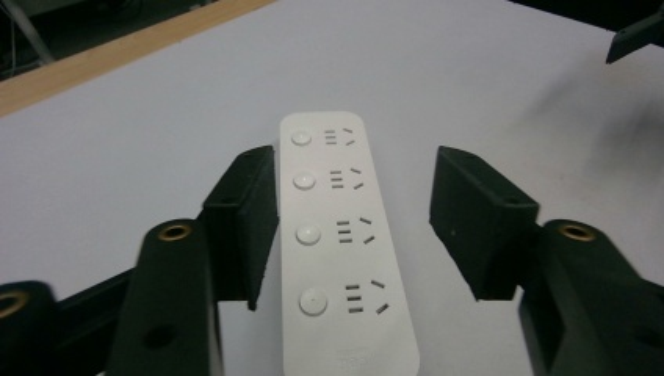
The breadth of the round button near 312,298 is about 0.014 m.
The camera sees the round button near 312,298 at a depth of 0.183 m.
The camera is separated from the power strip by 0.173 m.
